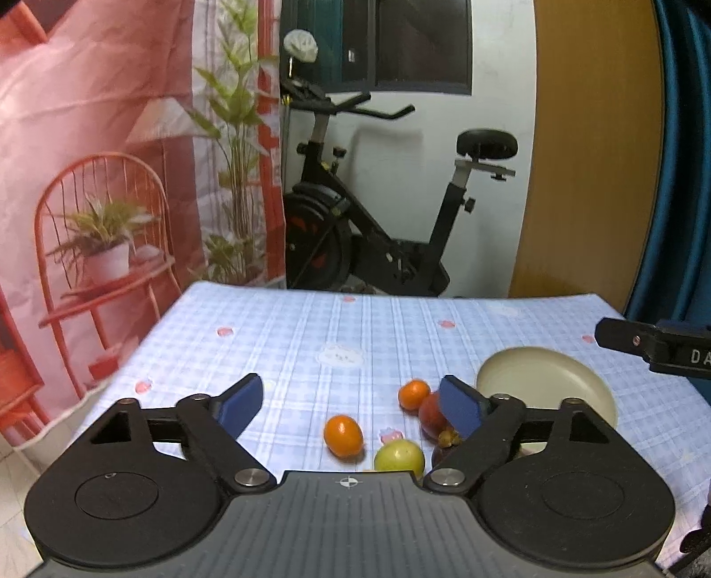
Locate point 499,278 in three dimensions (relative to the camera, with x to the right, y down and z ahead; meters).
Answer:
(0.657, -0.094, 1.357)

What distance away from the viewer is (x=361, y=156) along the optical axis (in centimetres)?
143.2

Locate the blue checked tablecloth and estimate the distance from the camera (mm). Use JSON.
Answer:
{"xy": [285, 347], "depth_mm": 469}

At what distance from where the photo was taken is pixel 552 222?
634 mm

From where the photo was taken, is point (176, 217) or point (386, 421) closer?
point (386, 421)

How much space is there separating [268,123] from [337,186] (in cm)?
36.2

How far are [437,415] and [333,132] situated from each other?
146.3 cm

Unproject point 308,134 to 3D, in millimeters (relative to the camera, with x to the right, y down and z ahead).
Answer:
(-204, -814, 1485)

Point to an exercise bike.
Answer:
(378, 231)

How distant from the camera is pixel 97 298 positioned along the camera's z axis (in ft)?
2.29

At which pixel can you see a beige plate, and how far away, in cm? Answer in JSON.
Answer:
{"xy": [547, 387], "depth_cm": 37.7}

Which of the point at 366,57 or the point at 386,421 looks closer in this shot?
the point at 386,421

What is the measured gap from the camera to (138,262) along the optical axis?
790mm

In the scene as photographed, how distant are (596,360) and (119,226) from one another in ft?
3.57

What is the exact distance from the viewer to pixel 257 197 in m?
1.13

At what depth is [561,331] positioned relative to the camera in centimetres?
50.2

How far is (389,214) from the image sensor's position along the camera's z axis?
1.48 m

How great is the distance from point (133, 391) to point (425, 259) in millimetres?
1031

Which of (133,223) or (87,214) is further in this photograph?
(133,223)

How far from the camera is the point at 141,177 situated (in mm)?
722
